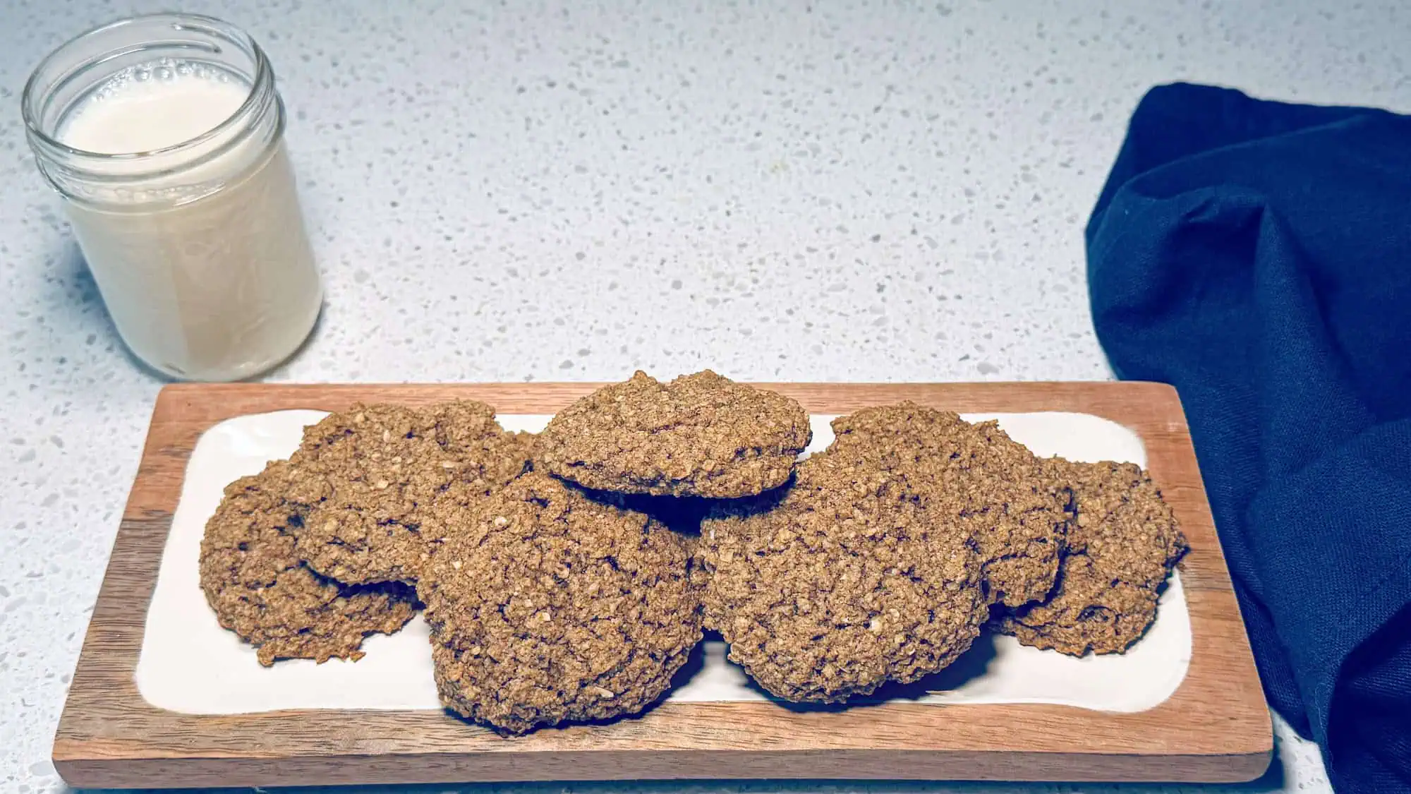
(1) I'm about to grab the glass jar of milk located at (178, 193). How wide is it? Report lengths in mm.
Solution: roughly 70 millimeters
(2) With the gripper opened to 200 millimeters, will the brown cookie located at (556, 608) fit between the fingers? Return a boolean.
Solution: true
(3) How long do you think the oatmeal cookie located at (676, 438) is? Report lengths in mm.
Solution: roughly 74 millimeters
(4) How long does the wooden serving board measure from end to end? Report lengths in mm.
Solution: roughly 320 millimeters
